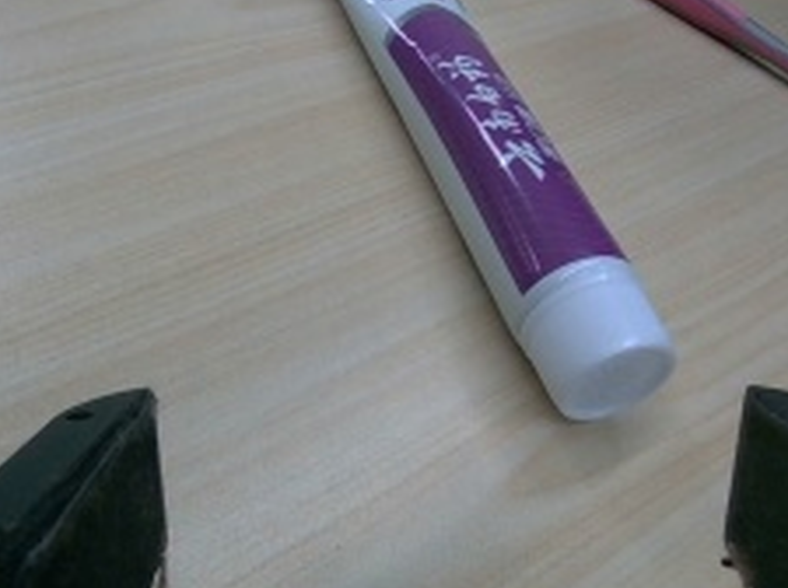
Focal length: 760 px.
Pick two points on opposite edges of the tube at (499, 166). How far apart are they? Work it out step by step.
Physical size: about 2.9 cm
Endpoints: (446, 200), (547, 137)
Size in pixels = sqrt((547 - 446)^2 + (200 - 137)^2) = 119 px
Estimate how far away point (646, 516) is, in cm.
16.3
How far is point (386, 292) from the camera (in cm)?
18.5
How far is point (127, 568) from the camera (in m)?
0.087
